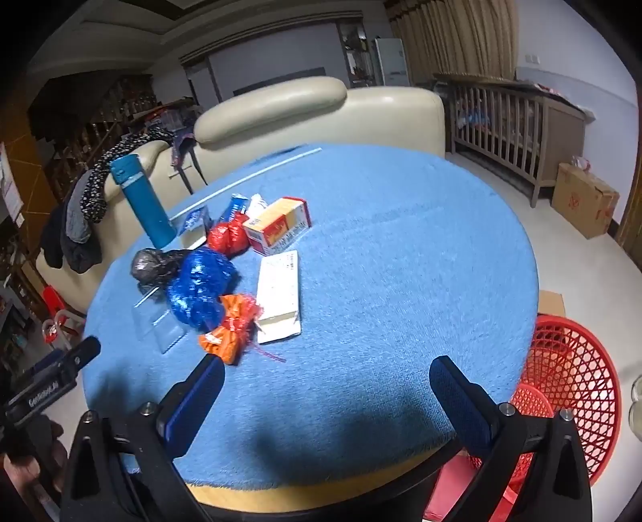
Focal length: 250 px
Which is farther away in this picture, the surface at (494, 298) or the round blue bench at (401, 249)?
My answer is the round blue bench at (401, 249).

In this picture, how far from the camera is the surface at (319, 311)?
Maybe 24.7 centimeters.

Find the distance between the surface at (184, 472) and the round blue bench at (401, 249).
Roughly 33.3 centimeters.

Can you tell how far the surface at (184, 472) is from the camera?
It's 14.0 centimeters away.

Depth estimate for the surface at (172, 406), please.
The depth is 6.4 centimeters.

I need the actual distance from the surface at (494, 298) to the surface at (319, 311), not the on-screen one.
Around 18.3 centimeters.

